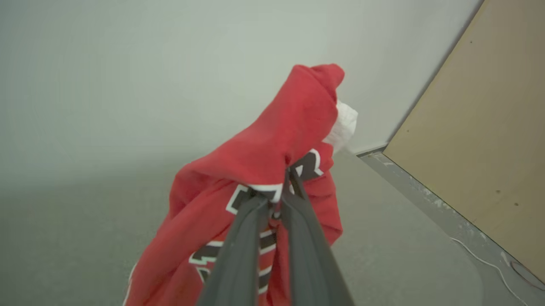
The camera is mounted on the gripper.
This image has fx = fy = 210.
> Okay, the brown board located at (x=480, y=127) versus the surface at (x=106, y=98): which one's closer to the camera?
the surface at (x=106, y=98)
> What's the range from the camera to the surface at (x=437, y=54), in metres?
about 1.010 m
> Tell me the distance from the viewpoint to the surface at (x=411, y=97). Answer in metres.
about 1.142 m
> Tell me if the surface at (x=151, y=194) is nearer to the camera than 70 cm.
yep
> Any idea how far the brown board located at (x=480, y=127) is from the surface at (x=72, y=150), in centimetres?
about 151.7 cm
